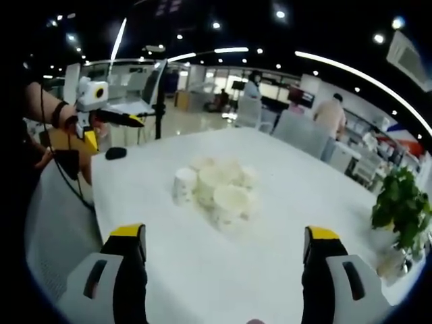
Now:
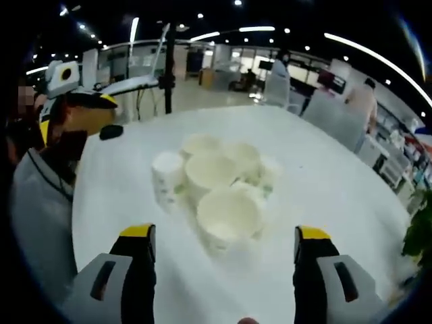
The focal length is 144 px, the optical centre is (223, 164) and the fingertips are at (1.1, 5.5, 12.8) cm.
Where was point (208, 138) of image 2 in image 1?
[205, 158]
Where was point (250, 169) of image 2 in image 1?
[236, 177]
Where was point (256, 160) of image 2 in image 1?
[239, 170]
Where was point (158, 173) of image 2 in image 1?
[181, 181]
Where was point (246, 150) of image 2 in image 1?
[232, 165]
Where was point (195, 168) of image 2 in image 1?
[205, 176]
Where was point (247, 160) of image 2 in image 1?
[233, 170]
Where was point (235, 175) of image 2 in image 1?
[228, 180]
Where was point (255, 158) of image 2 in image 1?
[238, 169]
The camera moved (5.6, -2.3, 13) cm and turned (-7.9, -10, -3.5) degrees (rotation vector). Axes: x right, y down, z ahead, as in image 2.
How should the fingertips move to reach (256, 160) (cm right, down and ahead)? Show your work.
Same point in image 1: (239, 170)
Lens distortion: too large to triangulate
Depth ≈ 24.2 cm
Right of the camera ≈ 5.8 cm
Down from the camera ≈ -0.7 cm
From the fingertips = (right, down, depth) − fingertips = (5.8, -0.7, 24.2) − (1.1, 5.5, 12.8) = (4.7, -6.2, 11.4) cm
Between the fingers? no
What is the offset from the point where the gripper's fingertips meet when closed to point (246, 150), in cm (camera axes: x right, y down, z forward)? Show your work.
Same point in image 1: (232, 165)
Lens distortion: small
With the camera's turn undone = (232, 165) rotated by (7.9, 10, 3.5) degrees = (259, 146)
Disparity in x = 259 − 246 = 13 px
Pixels from centre = 259 − 223 = 36 px
Depth = (focal length × move right − pixels from centre × move ahead) / disparity = (144 × 5.6 − 36 × 13) / 13 = (806.4 − 468) / 13 = 338.4 / 13 = 26.0 cm
Right of the camera = (x − centre x) × depth / focal length = (246 − 223) × 26.0 / 144 = 4.2 cm
Down from the camera = (y − centre y) × depth / focal length = (150 − 164) × 26.0 / 144 = -2.5 cm
From the fingertips = (right, down, depth) − fingertips = (4.2, -2.5, 26.0) − (1.1, 5.5, 12.8) = (3.1, -8.0, 13.2) cm
Between the fingers? no
